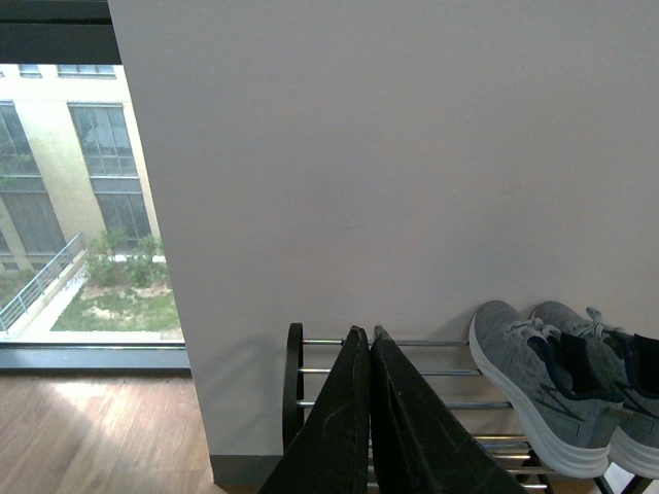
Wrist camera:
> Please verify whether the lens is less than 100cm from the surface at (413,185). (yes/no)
yes
